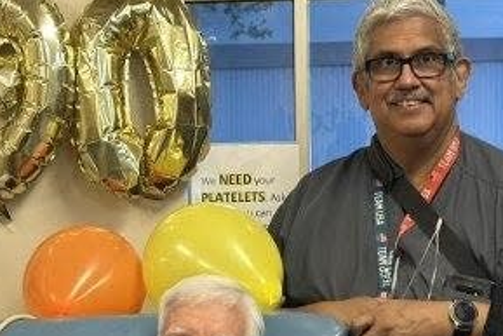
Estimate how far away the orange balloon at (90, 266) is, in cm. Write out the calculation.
Edges: (23, 275), (143, 275)
Physical span ≈ 22.7 cm
Span in the image = 143 − 23 = 120 px
Focal length ≈ 1520 px
Depth = focal length × physical span / span in the image = 1520 × 22.7 / 120 = 287.5 cm
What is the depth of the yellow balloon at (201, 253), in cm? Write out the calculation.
Edges: (140, 258), (281, 259)
Physical span ≈ 25.0 cm
Span in the image = √((281 − 140)² + (259 − 258)²) = 141 px
Depth = focal length × physical span / span in the image = 1520 × 25.0 / 141 = 269.5 cm
